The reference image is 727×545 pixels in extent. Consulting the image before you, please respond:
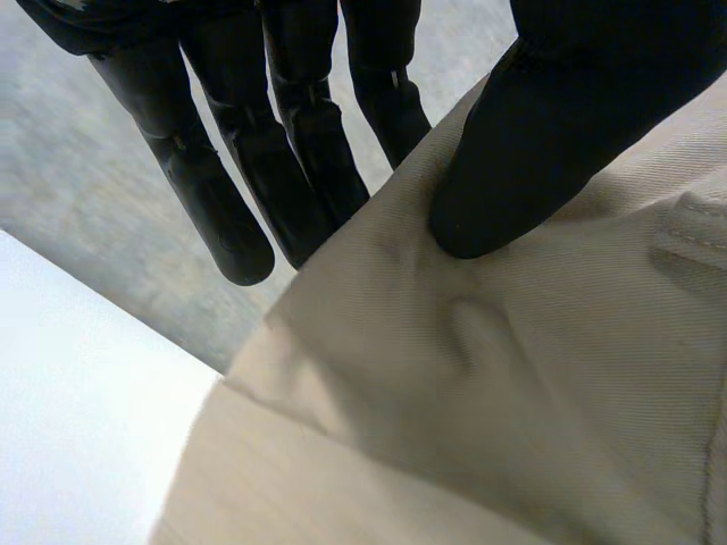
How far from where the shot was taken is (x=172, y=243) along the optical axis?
1.543 feet

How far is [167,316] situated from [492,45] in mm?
480

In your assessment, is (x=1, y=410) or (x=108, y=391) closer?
(x=1, y=410)

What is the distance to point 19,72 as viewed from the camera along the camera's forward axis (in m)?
0.410

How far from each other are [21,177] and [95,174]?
0.215 ft

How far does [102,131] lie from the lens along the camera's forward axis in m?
0.435

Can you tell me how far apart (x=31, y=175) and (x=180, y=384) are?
248mm

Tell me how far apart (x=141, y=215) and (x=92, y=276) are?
81 millimetres

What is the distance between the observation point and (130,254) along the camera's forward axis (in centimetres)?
46.2

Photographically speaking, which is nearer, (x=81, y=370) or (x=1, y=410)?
(x=1, y=410)

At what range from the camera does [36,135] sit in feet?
1.385

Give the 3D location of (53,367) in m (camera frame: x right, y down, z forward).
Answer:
(-0.241, 0.071, 0.342)

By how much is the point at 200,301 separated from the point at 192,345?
5.1cm

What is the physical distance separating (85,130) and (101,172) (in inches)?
1.63

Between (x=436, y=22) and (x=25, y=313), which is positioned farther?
(x=436, y=22)

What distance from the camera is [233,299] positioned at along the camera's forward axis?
0.497 metres

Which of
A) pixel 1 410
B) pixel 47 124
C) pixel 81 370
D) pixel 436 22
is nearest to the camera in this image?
pixel 1 410

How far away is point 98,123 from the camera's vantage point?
433 mm

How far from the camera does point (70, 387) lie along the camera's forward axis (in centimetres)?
34.2

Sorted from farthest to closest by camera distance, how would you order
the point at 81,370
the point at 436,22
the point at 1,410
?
the point at 436,22 > the point at 81,370 > the point at 1,410

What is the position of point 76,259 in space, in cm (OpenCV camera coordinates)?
(-29.3, -1.7, 45.0)

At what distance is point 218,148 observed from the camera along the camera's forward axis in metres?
0.464

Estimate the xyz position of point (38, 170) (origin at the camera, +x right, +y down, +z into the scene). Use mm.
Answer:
(-316, -102, 428)
